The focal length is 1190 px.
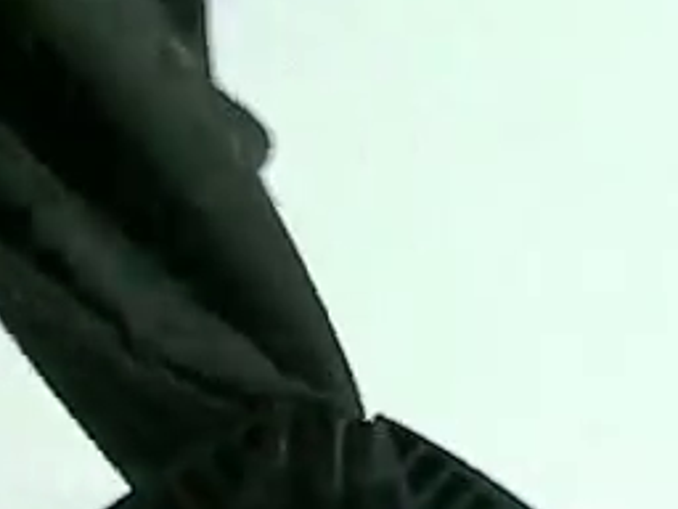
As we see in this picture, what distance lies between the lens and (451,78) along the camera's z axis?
34.6cm

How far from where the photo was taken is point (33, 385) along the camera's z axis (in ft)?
0.993

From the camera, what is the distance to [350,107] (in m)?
0.332

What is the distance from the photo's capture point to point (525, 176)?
1.201 feet

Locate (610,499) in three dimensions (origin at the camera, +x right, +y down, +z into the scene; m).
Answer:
(0.095, 0.086, 0.413)

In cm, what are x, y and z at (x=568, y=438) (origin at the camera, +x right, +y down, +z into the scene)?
(7.7, 6.2, 39.7)

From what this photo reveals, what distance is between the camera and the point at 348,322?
1.131 feet

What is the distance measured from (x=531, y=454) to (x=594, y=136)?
0.106 metres

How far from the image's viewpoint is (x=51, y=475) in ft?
1.018

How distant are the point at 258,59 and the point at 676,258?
6.76 inches

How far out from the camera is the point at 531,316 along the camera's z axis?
0.379 meters

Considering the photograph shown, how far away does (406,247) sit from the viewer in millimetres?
350

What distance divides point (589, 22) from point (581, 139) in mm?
36

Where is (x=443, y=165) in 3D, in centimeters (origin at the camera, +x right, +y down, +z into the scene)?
(3.1, -2.6, 35.1)

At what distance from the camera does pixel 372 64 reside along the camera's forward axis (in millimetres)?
332

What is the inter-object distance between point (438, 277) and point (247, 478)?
0.240 meters

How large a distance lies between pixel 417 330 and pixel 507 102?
0.073 m
